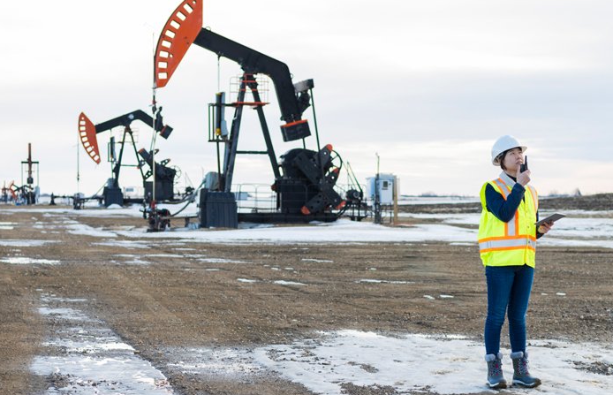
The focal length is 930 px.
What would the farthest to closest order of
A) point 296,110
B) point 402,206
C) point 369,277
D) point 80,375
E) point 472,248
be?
point 402,206 > point 296,110 > point 472,248 > point 369,277 > point 80,375

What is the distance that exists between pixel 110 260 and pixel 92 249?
10.3 ft

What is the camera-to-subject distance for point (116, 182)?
64.7 m

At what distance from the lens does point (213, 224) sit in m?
29.6

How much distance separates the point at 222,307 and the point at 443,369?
445 cm

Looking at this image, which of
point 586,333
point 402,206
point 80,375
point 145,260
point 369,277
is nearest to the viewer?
point 80,375

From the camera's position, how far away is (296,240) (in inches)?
961

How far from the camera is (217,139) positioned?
30.2 metres

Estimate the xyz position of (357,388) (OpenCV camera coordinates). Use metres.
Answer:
(0.35, 1.31, 6.38)

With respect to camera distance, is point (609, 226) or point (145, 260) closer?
point (145, 260)

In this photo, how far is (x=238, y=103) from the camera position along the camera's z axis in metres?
30.6

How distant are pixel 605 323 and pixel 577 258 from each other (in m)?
9.55

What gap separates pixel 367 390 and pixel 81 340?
325cm

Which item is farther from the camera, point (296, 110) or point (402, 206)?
point (402, 206)

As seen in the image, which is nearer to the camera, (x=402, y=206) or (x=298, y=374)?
(x=298, y=374)

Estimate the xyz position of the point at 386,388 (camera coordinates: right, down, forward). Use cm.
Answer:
(55, 131, 637)

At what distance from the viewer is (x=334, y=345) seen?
822 centimetres

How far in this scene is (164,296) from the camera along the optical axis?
1199 cm

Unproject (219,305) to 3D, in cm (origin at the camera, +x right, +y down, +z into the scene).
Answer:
(-104, 129, 1114)

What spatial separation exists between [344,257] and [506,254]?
12.9m

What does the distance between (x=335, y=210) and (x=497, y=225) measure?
99.9 ft

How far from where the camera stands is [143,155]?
60408mm

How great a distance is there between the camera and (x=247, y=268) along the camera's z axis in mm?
16512
